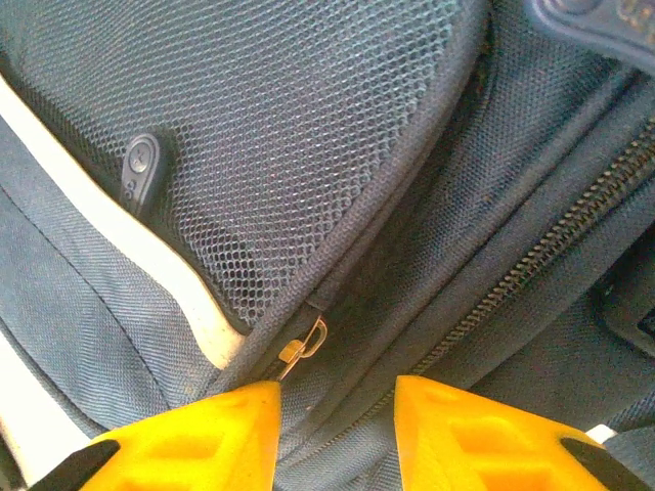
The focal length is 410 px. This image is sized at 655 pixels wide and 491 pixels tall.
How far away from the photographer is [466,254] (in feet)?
0.275

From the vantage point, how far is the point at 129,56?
10.7 cm

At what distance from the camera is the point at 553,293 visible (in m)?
0.086

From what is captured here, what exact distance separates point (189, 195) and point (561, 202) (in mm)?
81

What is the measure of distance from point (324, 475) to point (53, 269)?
0.103m

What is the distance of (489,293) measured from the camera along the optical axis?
8.8cm

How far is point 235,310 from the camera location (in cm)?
8.7

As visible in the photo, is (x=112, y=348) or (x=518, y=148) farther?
(x=112, y=348)

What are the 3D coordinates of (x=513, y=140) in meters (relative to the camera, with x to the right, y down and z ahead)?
(0.036, -0.021, 0.078)

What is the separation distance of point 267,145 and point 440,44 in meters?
0.040

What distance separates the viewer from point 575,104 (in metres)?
0.074

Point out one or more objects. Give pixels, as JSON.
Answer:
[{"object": "mesh pocket", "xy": [307, 153]}]

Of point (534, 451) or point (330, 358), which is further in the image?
point (330, 358)

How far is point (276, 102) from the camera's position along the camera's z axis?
8.8 centimetres

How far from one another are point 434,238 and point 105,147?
9.1 centimetres

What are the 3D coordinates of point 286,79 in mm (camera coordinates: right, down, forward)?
(-9, -37, 87)

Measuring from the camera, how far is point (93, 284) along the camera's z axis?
117mm

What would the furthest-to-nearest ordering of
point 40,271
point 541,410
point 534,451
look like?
point 40,271 > point 541,410 > point 534,451
